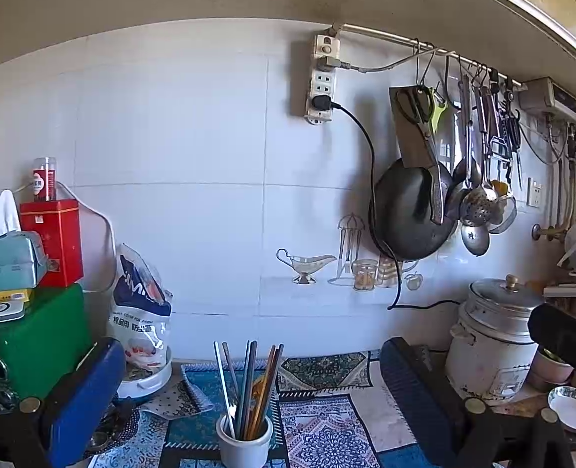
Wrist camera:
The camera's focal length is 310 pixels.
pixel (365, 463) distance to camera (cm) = 44.0
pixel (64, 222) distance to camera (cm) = 52.7
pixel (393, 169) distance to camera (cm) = 60.6
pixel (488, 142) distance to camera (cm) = 58.1
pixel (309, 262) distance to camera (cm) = 68.3
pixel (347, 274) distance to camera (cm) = 70.0
